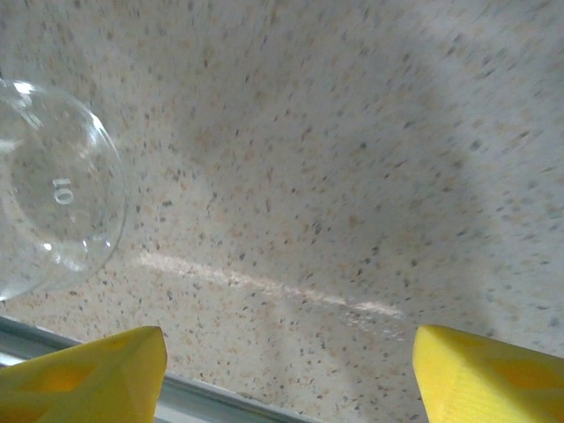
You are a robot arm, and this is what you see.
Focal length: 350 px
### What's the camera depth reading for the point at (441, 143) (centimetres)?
about 15 cm

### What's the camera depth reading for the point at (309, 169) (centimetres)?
about 16 cm

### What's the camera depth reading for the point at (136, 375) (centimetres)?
about 8 cm

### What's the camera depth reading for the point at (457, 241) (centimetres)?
about 15 cm

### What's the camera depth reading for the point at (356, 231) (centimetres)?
about 16 cm

